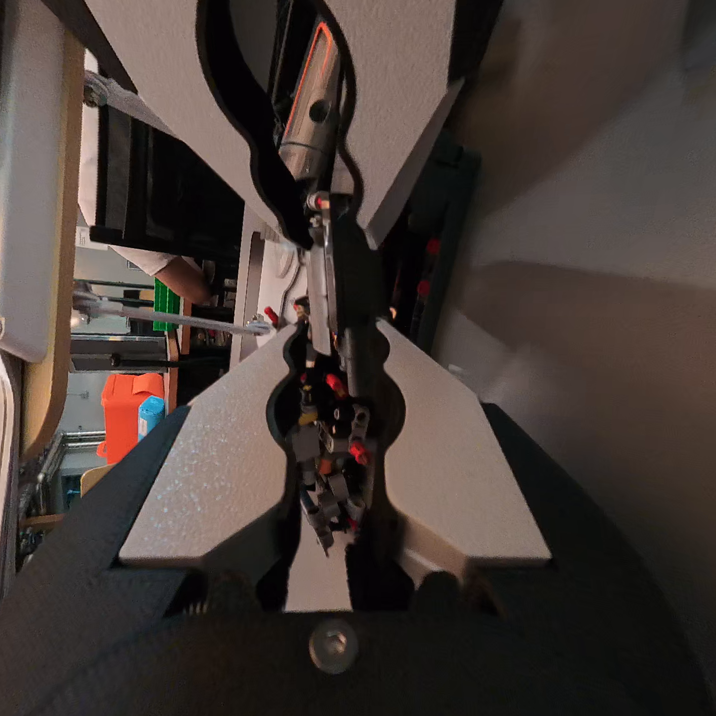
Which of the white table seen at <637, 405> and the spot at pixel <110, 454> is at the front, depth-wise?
white table seen at <637, 405>

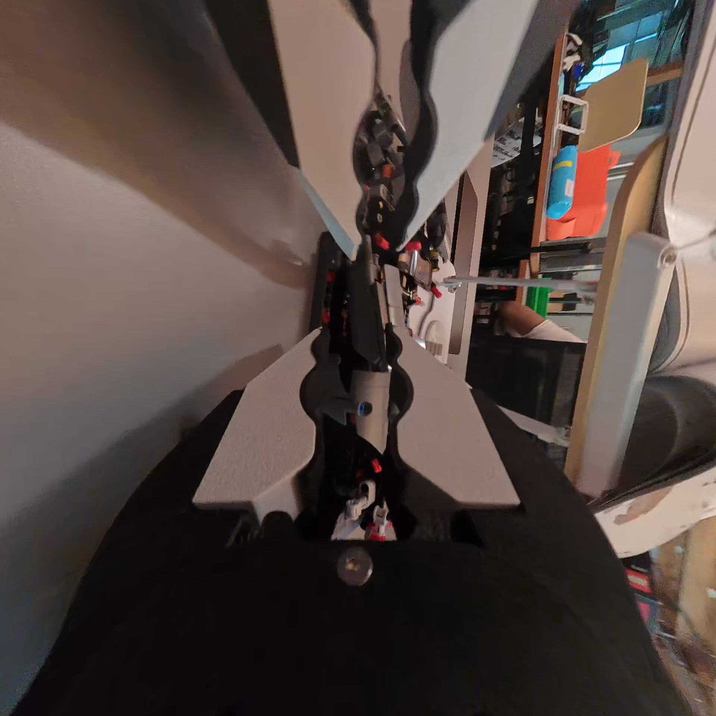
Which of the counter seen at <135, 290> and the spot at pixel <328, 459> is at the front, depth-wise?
counter seen at <135, 290>

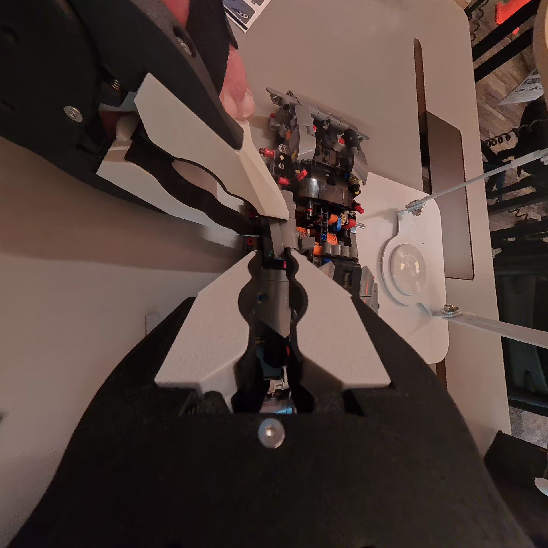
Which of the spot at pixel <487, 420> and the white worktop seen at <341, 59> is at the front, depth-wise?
white worktop seen at <341, 59>

